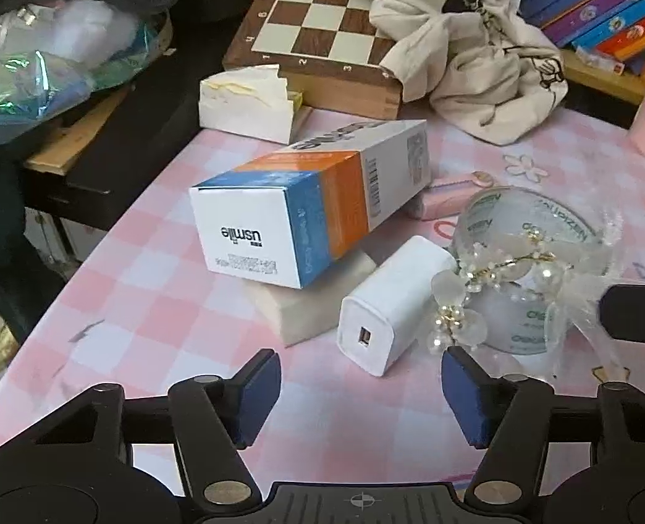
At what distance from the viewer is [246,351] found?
21.1 centimetres

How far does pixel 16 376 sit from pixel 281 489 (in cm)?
19.4

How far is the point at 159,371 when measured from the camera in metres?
0.20

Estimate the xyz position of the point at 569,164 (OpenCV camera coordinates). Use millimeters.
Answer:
(208, -82, 345)

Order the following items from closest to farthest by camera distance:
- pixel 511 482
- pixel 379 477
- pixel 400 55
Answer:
1. pixel 511 482
2. pixel 379 477
3. pixel 400 55

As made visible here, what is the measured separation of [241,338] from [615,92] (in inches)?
18.36

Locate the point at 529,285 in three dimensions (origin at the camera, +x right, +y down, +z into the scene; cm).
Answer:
(8.1, 1.0, 16.8)

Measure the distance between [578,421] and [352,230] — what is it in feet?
0.44

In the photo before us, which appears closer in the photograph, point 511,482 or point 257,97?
point 511,482

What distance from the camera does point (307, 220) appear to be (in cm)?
17.2

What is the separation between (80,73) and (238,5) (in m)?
0.19

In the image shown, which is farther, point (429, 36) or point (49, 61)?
point (429, 36)

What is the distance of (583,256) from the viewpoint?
0.15 metres

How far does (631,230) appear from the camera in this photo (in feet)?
0.95

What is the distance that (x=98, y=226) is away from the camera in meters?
0.29

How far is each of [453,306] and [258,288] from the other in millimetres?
85

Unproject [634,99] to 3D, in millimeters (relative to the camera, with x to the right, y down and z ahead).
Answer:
(344, -181, 406)

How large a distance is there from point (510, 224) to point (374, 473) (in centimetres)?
15.8

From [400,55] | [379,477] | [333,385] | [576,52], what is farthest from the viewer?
[576,52]

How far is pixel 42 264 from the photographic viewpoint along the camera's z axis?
0.31 metres

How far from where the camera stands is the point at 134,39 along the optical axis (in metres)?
0.32

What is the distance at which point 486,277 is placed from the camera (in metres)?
0.18

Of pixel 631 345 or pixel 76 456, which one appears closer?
pixel 76 456
